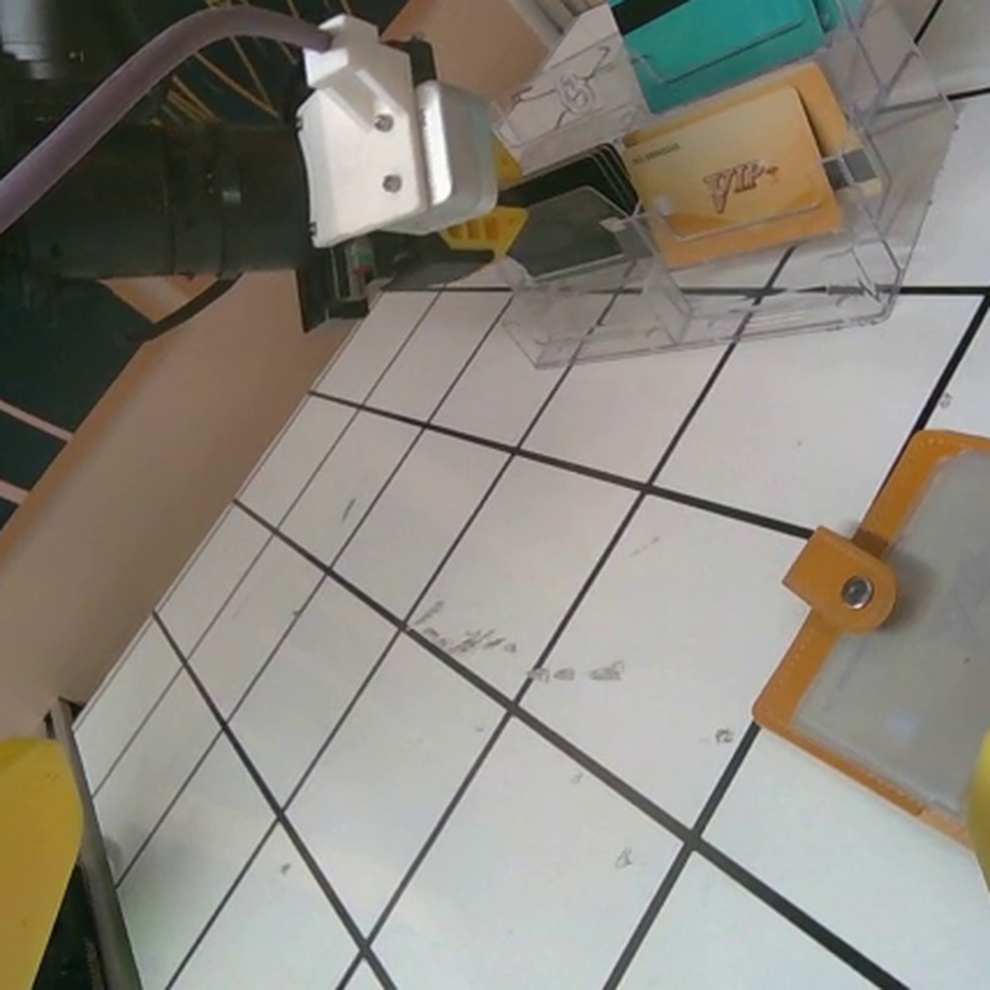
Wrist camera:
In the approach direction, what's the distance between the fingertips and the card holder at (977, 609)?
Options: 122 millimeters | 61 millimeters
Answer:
122 millimeters
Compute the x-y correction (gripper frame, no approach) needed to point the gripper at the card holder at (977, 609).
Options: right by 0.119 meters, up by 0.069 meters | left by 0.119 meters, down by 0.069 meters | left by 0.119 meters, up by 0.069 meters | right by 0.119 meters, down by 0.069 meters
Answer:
right by 0.119 meters, down by 0.069 meters
